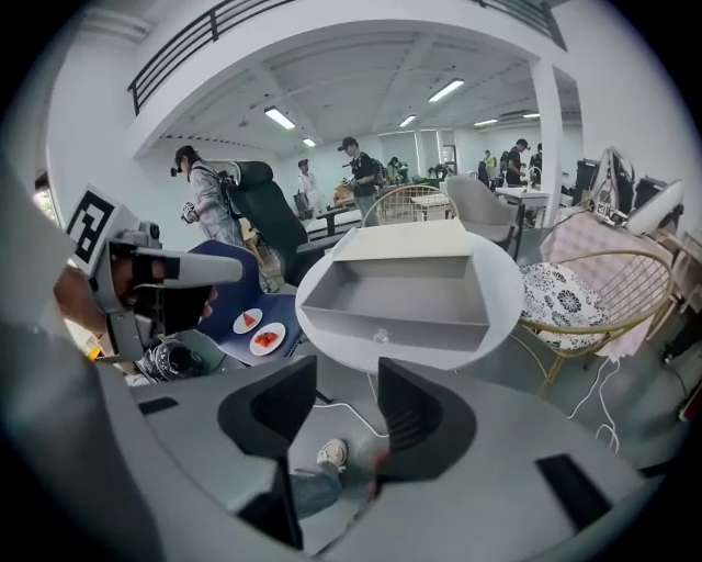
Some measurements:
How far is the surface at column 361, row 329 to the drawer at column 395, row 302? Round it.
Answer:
3 inches
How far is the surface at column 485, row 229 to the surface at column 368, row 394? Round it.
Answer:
44 inches
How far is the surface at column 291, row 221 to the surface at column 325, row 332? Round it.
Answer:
39 inches
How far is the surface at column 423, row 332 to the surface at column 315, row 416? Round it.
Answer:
33 inches
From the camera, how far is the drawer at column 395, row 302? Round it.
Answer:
10 inches
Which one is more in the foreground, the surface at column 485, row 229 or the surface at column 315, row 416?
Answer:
the surface at column 315, row 416
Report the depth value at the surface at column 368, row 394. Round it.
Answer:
28 inches
